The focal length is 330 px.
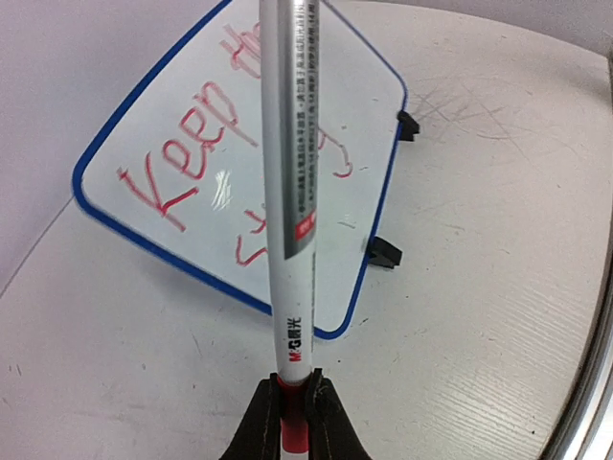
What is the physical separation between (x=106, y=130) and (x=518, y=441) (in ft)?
1.134

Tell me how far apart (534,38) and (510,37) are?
50 millimetres

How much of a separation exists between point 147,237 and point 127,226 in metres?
0.013

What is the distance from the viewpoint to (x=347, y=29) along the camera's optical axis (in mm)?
303

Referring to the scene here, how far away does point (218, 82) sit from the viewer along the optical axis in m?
0.204

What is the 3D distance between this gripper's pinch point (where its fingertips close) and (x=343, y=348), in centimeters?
16.7

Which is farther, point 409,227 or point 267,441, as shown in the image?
point 409,227

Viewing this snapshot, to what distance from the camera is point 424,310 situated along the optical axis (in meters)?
0.246

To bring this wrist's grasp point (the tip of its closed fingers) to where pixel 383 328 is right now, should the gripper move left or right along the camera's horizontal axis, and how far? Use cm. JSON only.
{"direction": "right", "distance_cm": 6.9}

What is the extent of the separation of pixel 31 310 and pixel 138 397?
281mm

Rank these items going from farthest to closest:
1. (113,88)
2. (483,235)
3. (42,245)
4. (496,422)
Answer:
(113,88) > (42,245) > (483,235) > (496,422)

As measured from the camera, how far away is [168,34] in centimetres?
54.2

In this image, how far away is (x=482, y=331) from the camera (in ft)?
0.729

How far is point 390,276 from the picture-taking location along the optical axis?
27.0 cm

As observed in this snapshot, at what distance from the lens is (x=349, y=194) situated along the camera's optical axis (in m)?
0.261

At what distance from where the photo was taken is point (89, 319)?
13.22 inches

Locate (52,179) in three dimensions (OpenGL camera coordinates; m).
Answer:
(-0.457, 0.082, -0.484)

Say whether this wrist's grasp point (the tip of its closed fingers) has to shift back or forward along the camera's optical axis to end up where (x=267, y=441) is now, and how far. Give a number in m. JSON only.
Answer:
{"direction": "back", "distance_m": 0.031}

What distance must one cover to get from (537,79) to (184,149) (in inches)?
18.64

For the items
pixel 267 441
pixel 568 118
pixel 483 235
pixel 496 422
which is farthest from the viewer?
pixel 568 118

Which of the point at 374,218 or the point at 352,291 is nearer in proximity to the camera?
the point at 352,291

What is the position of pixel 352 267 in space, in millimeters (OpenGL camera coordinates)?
(43, -34, -251)

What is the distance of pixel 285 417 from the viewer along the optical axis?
0.084 m

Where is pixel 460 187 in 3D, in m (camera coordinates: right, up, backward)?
(0.161, 0.036, -0.296)

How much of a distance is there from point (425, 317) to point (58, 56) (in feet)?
2.126

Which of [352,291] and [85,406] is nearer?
[352,291]

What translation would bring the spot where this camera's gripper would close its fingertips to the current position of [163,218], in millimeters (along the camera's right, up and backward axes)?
(-76, 55, -78)
